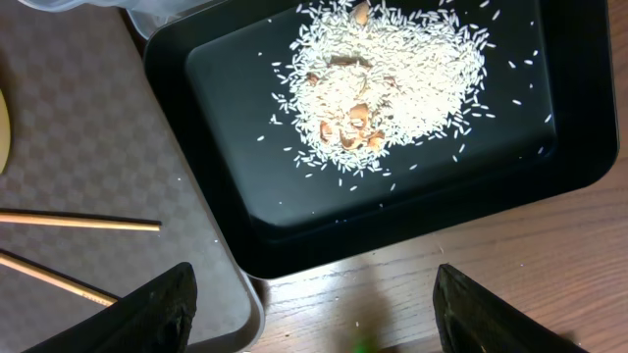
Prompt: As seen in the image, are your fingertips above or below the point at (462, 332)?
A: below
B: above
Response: B: above

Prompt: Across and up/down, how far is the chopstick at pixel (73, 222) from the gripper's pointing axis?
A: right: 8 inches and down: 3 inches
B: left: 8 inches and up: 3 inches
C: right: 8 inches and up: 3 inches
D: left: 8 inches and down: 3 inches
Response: D: left: 8 inches and down: 3 inches

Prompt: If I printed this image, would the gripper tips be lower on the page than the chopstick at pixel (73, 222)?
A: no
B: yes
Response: B: yes

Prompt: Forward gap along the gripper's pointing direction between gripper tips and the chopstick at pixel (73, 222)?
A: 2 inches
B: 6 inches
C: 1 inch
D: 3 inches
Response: B: 6 inches

